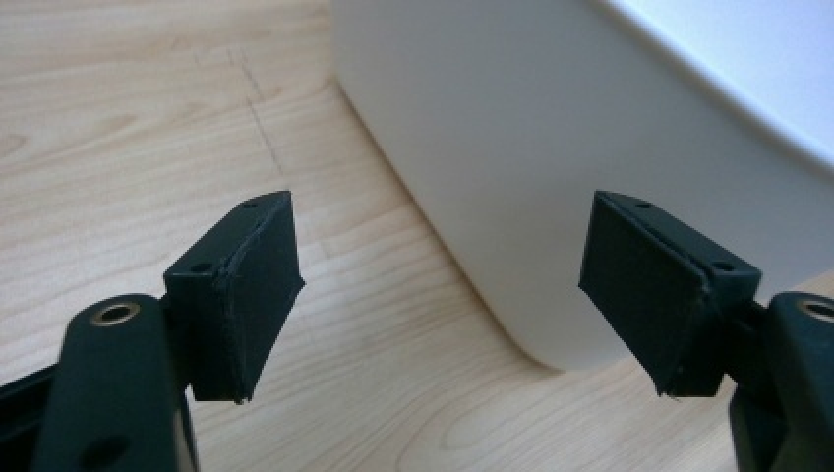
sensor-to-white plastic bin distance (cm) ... 16
